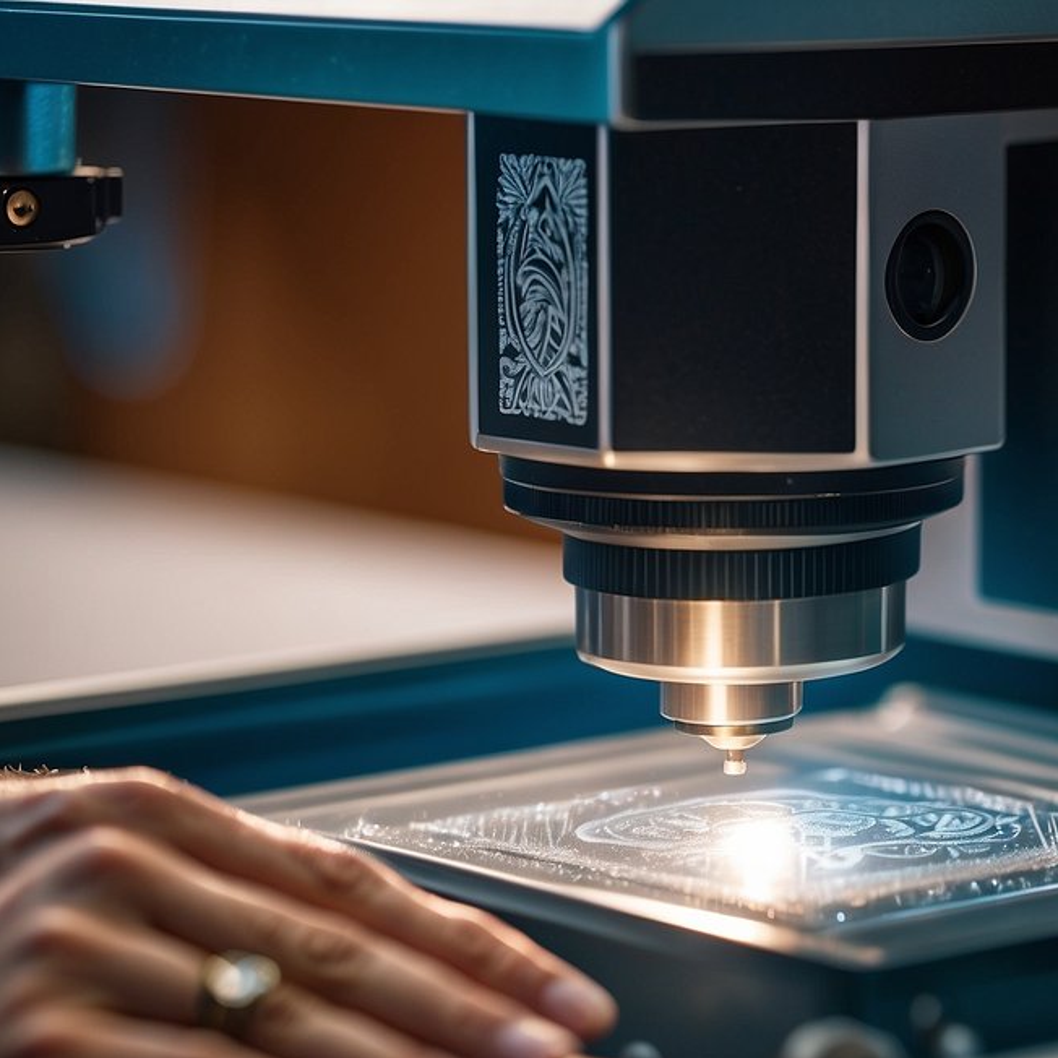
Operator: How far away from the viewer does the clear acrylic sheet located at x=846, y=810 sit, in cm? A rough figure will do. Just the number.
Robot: 92
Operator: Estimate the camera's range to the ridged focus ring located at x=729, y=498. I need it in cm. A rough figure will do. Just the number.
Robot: 83
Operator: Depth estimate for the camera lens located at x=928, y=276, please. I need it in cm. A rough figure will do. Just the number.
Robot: 84
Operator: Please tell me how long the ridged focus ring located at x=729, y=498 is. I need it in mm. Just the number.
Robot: 89
